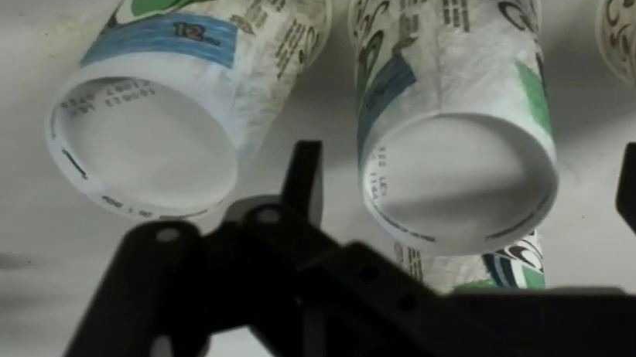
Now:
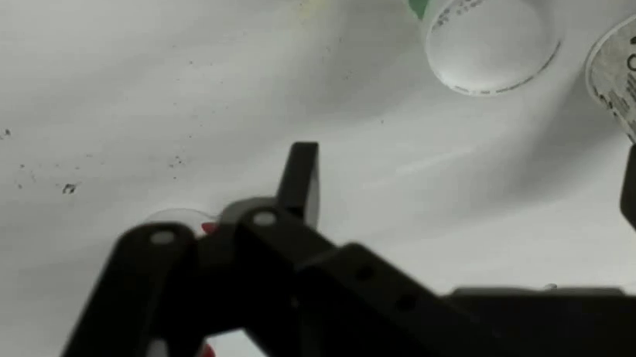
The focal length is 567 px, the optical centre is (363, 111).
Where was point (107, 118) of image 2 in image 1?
out of view
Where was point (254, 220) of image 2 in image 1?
on the gripper
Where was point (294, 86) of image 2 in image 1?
[36, 128]
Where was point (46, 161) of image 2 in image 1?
out of view
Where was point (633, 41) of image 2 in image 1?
hidden
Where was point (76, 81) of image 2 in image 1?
out of view
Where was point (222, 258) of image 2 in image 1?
on the gripper
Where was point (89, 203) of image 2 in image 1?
out of view
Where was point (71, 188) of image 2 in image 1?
out of view
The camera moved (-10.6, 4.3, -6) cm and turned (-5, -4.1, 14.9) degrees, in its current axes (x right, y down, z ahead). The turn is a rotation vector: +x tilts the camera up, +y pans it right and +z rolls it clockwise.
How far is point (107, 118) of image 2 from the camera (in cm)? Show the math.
In image 1: out of view, so can't triangulate
Depth ≈ 40.3 cm
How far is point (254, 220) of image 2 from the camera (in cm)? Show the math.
In image 1: it moves with the camera, so can't triangulate
Depth ≈ 11.3 cm
